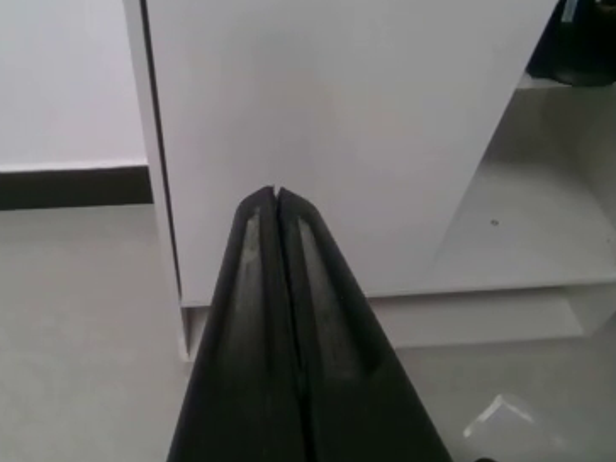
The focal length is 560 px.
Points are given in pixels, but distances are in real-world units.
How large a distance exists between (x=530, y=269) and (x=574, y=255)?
0.136 feet

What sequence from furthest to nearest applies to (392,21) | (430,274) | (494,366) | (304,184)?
(494,366)
(430,274)
(304,184)
(392,21)

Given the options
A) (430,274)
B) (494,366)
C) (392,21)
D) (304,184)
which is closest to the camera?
(392,21)

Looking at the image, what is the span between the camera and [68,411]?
1.530 ft

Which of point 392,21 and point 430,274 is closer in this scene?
point 392,21

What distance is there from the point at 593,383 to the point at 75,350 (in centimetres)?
49.3

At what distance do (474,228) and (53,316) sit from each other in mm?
397

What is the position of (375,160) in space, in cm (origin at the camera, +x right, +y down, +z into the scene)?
(3.7, -4.1, 33.2)

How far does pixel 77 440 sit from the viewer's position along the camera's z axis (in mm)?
454

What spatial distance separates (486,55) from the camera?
0.947ft

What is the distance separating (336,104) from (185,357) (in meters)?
0.30

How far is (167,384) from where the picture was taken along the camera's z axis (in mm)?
495

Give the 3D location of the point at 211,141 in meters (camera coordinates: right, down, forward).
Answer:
(-0.054, -0.048, 0.296)

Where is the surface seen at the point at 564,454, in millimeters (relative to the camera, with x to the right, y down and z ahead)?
(222, 196, 520)

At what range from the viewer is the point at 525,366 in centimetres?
56.3

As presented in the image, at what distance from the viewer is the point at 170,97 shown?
26.8 cm

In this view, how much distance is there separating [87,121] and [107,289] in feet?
0.55

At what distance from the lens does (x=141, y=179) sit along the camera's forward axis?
57.9 centimetres

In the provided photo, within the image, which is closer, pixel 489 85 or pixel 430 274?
pixel 489 85

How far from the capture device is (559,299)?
59.7cm

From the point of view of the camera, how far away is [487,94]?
309 mm

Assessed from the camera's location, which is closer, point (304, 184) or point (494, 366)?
point (304, 184)

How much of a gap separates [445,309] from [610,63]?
11.14 inches
